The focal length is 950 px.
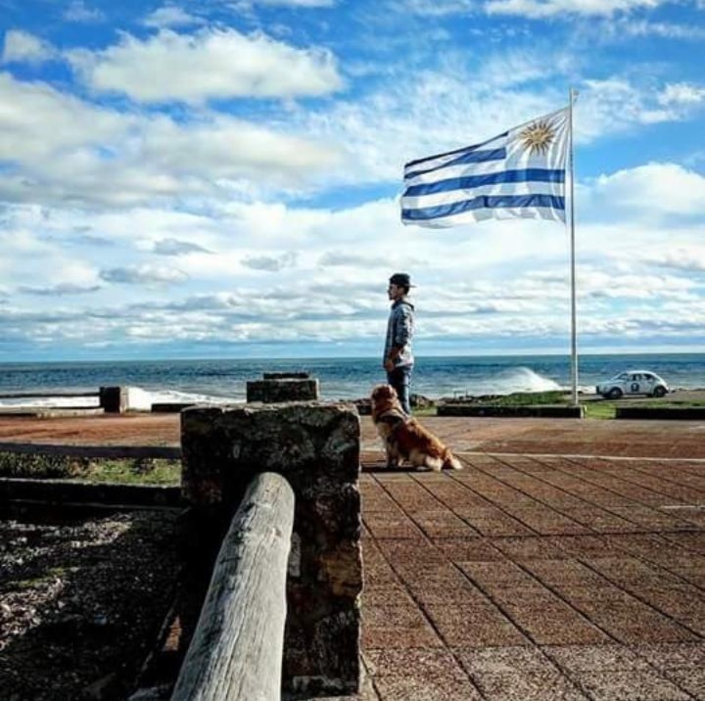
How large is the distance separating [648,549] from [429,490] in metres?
2.34

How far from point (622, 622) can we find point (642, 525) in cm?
212

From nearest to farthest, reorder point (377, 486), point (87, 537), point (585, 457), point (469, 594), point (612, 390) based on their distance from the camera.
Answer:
1. point (469, 594)
2. point (87, 537)
3. point (377, 486)
4. point (585, 457)
5. point (612, 390)

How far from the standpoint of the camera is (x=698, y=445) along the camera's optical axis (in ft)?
34.3

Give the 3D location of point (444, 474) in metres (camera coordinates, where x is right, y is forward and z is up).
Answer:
(0.81, 8.34, -1.09)

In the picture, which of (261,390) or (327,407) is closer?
(327,407)

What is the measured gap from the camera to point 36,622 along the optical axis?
4129mm

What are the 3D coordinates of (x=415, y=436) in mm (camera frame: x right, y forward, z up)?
(560, 8484, -770)

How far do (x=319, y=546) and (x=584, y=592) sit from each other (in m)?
1.80

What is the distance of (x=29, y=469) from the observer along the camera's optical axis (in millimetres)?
8094

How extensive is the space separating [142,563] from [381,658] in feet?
6.79

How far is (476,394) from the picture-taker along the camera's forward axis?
53.3 metres

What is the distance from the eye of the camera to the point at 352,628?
3.16 metres

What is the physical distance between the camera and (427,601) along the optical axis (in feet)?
14.0

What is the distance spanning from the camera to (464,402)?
28.8 meters

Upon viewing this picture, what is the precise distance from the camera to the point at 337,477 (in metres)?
3.20

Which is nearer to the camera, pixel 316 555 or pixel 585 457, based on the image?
pixel 316 555

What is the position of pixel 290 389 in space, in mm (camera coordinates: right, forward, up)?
(-411, 6297, -255)

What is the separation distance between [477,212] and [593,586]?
12.5m

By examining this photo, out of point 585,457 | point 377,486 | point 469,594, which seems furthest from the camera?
point 585,457

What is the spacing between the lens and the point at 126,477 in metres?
7.85

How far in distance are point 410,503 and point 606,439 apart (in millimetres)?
5066

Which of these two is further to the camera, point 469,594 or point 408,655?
point 469,594
